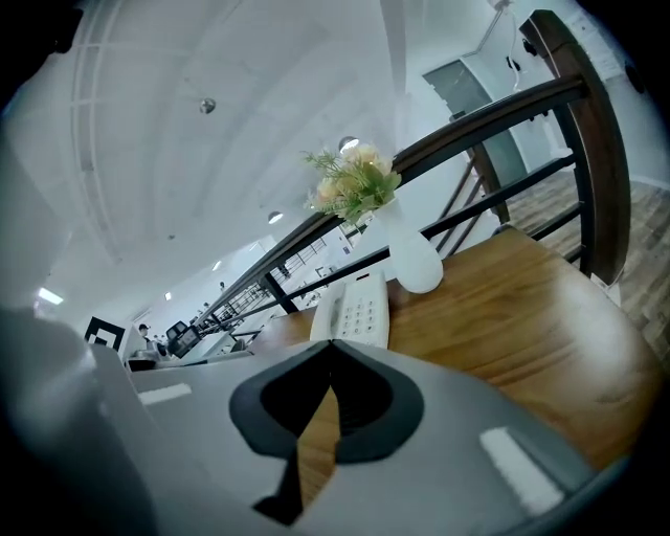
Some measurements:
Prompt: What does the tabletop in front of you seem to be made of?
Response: It seems to be made of wood.

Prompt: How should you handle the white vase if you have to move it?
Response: Gently, keeping it upright

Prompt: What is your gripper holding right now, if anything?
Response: Nothing that can be seen

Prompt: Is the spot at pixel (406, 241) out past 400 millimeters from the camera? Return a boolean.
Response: False

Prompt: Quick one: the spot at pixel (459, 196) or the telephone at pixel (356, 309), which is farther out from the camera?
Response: The spot at pixel (459, 196)

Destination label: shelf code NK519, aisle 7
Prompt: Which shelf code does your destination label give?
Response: The label gives shelf code NK519.

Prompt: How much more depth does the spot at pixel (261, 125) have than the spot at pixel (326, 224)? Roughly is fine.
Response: About 2061 millimeters

